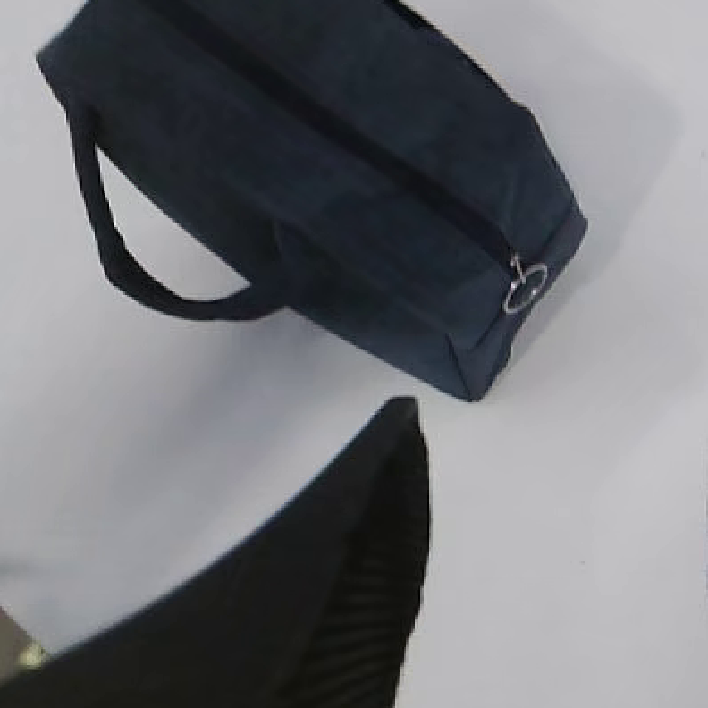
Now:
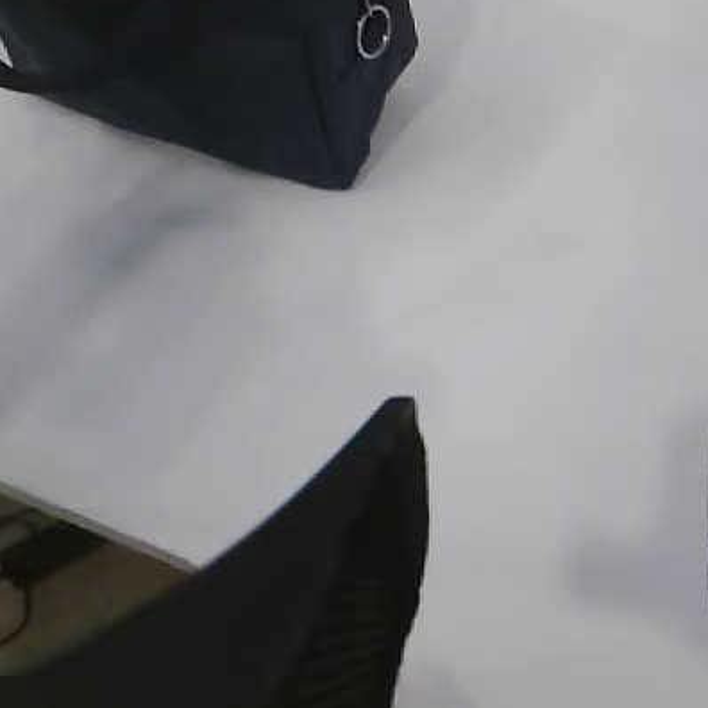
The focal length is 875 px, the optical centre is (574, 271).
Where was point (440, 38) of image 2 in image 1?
[617, 196]
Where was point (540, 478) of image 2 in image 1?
out of view
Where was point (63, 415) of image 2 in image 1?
hidden
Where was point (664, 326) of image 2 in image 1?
out of view
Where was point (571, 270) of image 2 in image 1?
[681, 565]
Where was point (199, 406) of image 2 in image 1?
hidden
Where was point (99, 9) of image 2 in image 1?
[253, 246]
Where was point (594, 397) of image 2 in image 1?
out of view
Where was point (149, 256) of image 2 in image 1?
[278, 453]
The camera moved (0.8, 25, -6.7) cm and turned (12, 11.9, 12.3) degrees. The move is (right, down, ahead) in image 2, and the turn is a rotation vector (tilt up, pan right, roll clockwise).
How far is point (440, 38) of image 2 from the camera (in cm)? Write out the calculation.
In image 1: (617, 196)
Lens distortion: small
Without the rotation = (617, 196) rotated by (-12, -11.9, -12.3) degrees = (437, 392)
Shift in y = 392 - 38 = 354 px
Pixels from centre = 392 - 271 = 121 px
Depth = (focal length · move down - pixels from centre · move ahead) / shift = (875 · 25 - 121 · (-6.7)) / 354 = (21875 - (-810.7)) / 354 = 22685.7 / 354 = 64.1 cm
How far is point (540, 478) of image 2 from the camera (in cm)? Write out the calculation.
In image 1: out of view, so can't triangulate
Depth by eye ≈ 41.8 cm
